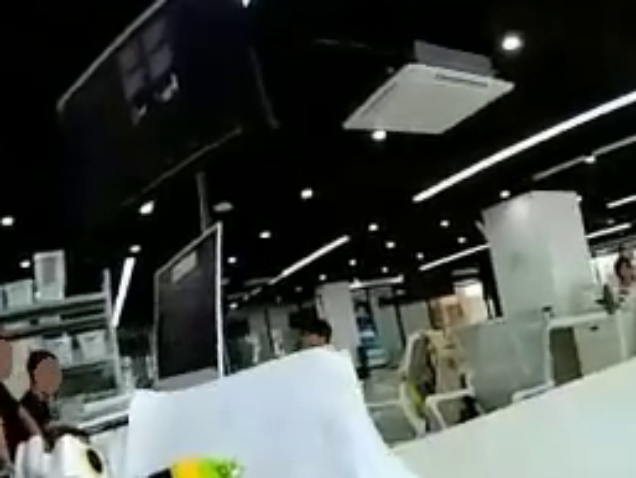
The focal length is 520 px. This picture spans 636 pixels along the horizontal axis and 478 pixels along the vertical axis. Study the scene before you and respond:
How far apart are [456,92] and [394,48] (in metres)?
0.548

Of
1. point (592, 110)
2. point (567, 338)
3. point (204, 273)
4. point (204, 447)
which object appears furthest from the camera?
point (592, 110)

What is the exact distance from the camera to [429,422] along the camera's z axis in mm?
2404

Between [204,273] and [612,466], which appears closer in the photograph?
[612,466]

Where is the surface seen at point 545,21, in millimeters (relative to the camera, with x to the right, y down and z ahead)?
(1422, -1563, 3139)

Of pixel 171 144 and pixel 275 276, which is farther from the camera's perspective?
pixel 275 276

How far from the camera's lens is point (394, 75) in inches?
127.60

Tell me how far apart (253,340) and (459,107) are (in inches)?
125.30

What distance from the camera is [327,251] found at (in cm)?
542.4

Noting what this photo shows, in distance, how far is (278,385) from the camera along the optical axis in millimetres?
417

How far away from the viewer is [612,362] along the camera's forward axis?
303.5 cm

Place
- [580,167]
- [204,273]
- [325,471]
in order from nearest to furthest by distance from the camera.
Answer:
[325,471] < [204,273] < [580,167]

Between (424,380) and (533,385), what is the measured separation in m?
0.603

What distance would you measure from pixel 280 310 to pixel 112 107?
15.122 ft

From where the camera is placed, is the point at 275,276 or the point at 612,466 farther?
the point at 275,276

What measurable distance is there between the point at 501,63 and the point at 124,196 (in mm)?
3416

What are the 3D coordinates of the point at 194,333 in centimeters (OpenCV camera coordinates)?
(-21.8, 15.1, 87.9)

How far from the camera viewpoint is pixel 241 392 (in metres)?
0.425

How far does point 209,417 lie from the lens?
409mm

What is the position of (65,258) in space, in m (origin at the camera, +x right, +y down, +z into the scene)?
(-2.730, 0.083, 5.122)

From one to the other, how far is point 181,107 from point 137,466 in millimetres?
661

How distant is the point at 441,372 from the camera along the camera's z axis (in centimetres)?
264.0

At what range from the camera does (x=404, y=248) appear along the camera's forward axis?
17.670 ft
